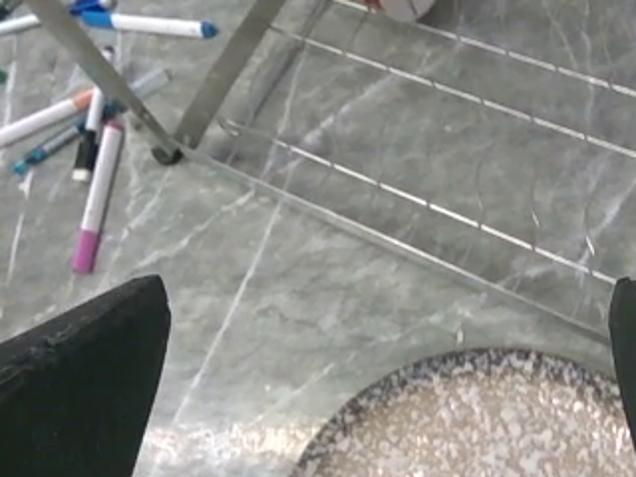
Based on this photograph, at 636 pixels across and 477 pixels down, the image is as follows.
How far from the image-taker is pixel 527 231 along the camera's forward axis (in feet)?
1.660

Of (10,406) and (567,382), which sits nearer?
(10,406)

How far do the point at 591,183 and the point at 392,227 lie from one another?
0.137 meters

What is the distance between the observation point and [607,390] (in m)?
0.439

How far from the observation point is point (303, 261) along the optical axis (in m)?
0.547

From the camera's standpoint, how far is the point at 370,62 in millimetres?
589

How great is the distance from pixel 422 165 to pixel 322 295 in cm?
11.4

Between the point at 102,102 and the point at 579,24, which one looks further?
the point at 102,102

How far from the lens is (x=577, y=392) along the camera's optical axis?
17.50 inches

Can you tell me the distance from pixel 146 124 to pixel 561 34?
12.02 inches

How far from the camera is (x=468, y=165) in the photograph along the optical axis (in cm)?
53.6

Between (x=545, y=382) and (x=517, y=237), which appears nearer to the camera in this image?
(x=545, y=382)

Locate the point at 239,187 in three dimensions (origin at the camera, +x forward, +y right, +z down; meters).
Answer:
(0.585, -0.056, -0.038)

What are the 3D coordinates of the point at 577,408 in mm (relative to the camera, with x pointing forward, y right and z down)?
(443, 150, 99)

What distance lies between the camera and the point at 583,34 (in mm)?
546

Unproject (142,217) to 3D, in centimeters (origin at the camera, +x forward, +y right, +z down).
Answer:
(59.9, -12.8, -1.6)

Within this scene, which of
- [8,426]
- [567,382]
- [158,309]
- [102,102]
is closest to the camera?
[8,426]

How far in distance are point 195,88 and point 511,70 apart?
24.8cm

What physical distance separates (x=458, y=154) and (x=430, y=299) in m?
0.107

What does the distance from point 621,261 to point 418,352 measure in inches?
5.59

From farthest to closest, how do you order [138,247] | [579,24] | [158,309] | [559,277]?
[138,247], [579,24], [559,277], [158,309]

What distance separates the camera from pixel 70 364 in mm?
117

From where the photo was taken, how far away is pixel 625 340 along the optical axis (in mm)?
136
